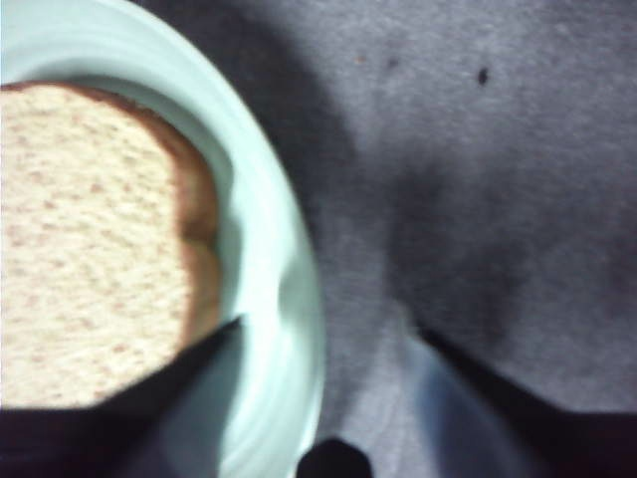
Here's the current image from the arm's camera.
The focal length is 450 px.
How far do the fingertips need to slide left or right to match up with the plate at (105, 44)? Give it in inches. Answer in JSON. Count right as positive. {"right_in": -2.8}
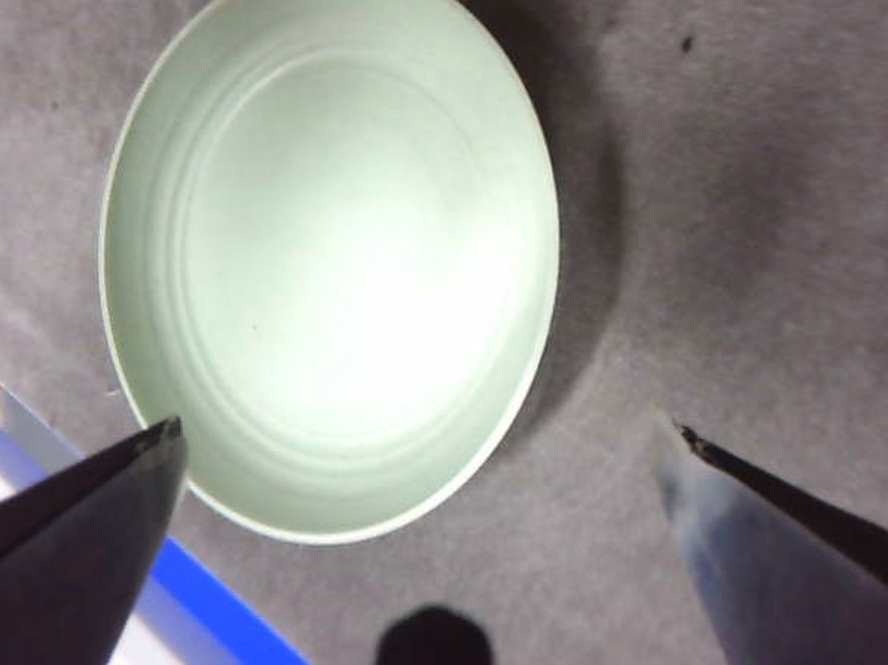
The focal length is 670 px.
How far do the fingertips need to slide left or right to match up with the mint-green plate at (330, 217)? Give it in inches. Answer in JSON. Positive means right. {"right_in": -1.3}
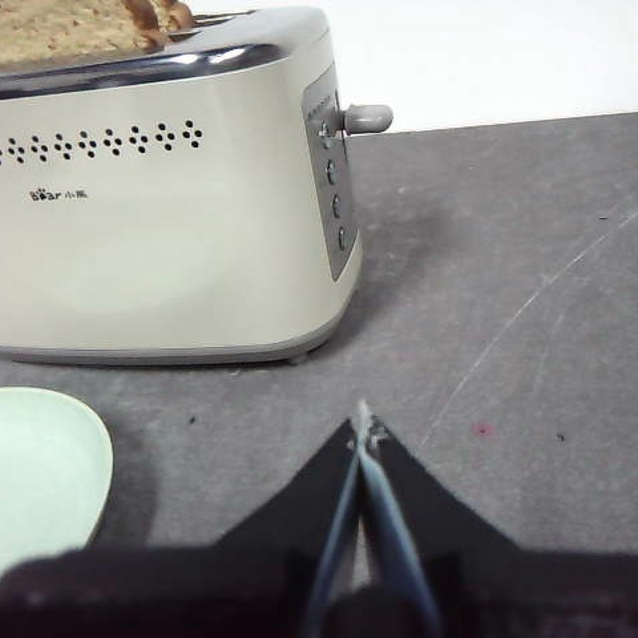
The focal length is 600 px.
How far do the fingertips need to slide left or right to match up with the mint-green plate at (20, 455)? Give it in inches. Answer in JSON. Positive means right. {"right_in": -7.1}
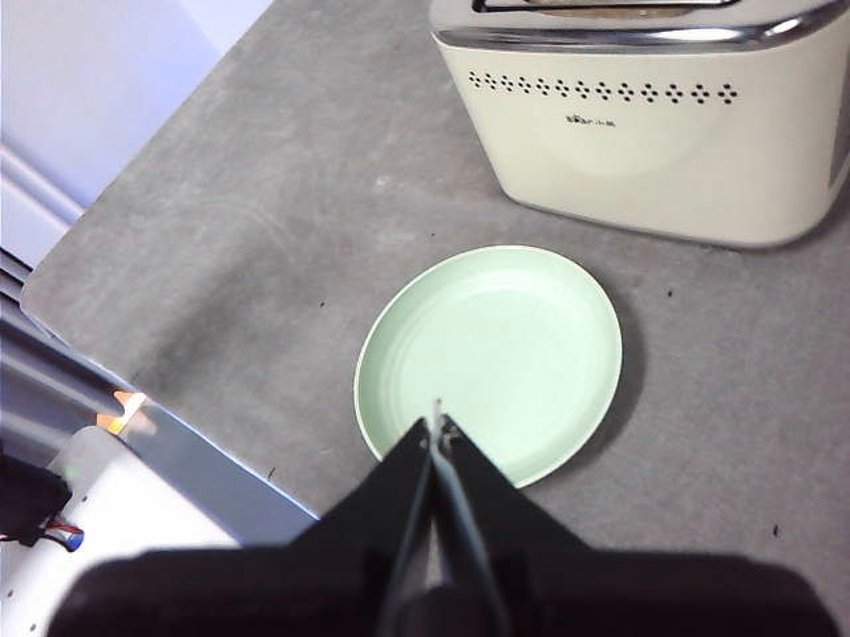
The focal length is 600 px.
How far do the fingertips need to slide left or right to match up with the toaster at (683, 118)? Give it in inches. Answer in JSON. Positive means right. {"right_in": 5.4}
